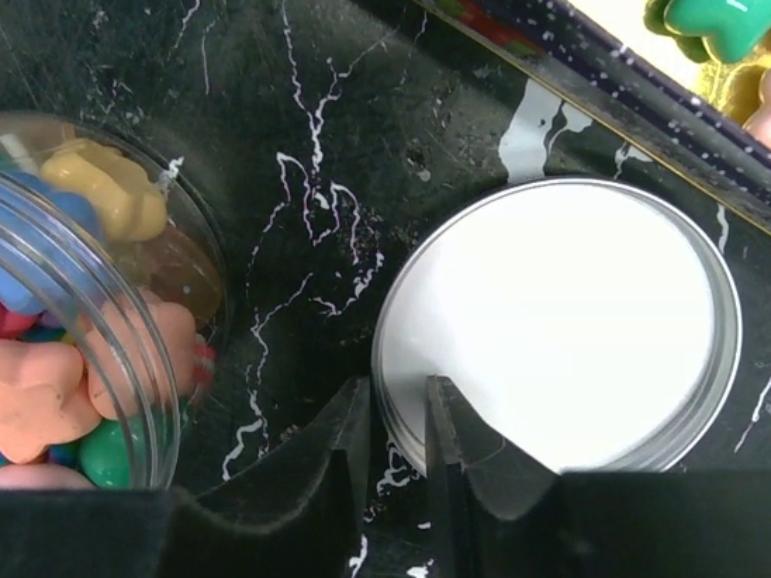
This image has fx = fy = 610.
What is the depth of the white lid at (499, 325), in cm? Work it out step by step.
True span ≈ 8.1 cm
Opposite edges: (379, 325), (715, 325)
Span in the image = 715 - 379 = 336 px
Depth = focal length × true span / span in the image = 610 × 8.1 / 336 = 14.7 cm
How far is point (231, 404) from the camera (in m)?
0.155
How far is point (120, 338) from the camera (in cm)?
8.7
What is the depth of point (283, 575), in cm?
5.9
